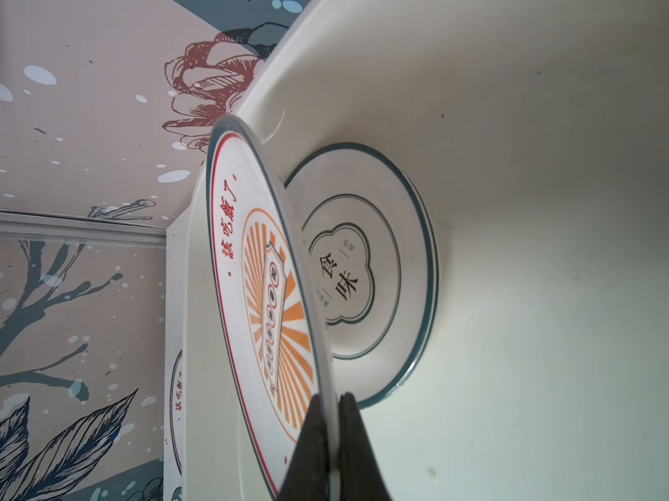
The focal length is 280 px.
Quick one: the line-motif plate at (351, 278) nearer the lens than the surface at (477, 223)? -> No.
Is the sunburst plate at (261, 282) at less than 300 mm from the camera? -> Yes.
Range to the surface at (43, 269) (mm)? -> 543
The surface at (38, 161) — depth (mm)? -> 392
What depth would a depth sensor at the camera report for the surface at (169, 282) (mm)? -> 603
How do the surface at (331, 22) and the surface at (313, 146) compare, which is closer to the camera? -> surface at (331, 22)
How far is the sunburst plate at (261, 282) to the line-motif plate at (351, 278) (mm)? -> 68
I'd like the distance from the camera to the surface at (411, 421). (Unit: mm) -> 179
